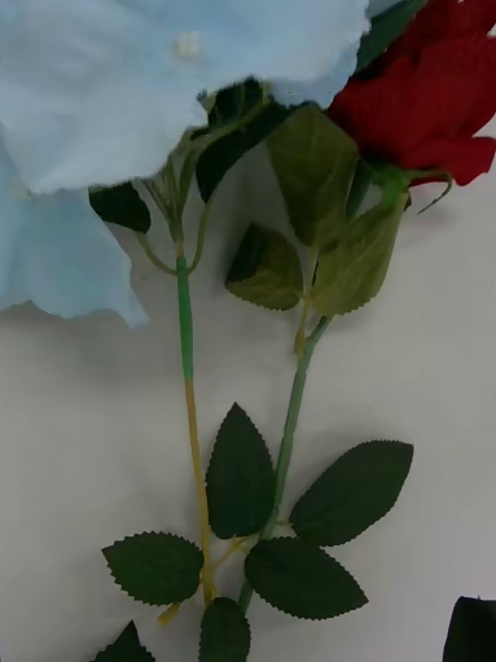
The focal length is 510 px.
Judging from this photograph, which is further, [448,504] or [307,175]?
[448,504]

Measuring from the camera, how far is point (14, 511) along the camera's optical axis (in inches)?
7.59

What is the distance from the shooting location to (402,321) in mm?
252

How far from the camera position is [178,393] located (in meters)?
0.214

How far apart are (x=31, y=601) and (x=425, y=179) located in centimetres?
23.9

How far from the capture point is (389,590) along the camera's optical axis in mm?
256

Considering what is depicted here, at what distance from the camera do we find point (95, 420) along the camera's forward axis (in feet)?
0.666

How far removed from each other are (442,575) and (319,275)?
0.181m

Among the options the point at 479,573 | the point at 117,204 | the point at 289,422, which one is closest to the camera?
the point at 117,204

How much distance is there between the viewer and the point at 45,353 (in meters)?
0.196

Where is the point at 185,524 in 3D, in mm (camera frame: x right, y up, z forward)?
(-27, -85, 217)

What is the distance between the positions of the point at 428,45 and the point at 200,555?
209mm

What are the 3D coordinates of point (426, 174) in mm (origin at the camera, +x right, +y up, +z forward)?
(72, 63, 212)

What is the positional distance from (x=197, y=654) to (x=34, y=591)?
0.265 ft

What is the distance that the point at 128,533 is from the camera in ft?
0.685

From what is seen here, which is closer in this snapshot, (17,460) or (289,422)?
(17,460)

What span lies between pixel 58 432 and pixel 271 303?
0.104 metres

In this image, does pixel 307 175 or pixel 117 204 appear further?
pixel 307 175

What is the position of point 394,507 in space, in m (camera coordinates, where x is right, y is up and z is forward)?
(0.074, -0.089, 0.255)

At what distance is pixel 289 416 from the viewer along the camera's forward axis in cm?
23.2

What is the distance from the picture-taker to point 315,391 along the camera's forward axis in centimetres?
23.7

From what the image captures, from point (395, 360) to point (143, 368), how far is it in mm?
123

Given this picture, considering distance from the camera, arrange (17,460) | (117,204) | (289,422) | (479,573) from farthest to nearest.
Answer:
(479,573)
(289,422)
(17,460)
(117,204)
